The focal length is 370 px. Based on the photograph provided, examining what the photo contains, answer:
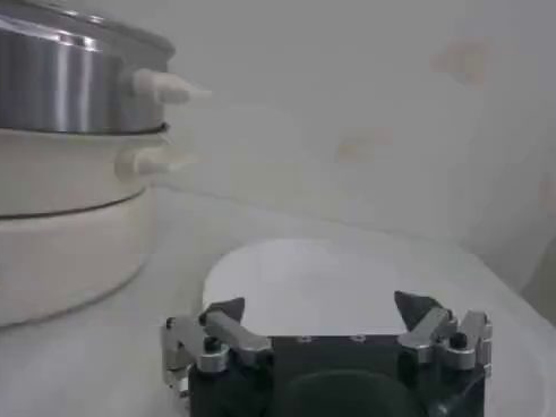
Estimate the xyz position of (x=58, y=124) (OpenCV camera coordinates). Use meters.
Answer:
(-0.141, -0.054, 0.247)

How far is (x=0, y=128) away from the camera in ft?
0.744

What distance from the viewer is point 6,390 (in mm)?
238

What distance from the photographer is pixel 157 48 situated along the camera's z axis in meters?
0.314

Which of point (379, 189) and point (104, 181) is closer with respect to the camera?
point (104, 181)

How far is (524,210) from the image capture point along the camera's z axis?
650mm

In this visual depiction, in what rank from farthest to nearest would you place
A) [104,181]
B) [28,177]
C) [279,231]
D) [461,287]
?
[279,231]
[461,287]
[104,181]
[28,177]

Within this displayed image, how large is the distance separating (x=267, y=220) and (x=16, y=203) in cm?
40.5

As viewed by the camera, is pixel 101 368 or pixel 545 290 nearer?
pixel 101 368

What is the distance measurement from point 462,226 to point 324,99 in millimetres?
347

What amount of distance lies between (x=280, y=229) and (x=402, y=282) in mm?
212

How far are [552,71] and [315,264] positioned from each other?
526 millimetres

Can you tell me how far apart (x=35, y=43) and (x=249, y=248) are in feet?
0.878

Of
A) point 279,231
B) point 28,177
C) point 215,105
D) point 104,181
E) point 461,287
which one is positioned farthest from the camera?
point 215,105

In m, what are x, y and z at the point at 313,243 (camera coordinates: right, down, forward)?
(0.046, 0.045, 0.479)

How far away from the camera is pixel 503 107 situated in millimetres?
606

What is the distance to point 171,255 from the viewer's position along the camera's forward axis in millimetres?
447

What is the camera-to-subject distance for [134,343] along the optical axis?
0.294 metres

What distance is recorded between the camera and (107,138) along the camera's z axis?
0.899 feet

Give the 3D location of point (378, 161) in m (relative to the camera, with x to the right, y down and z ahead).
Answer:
(0.180, -0.084, 0.649)

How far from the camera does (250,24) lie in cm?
61.0

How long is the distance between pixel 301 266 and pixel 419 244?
30.1 cm
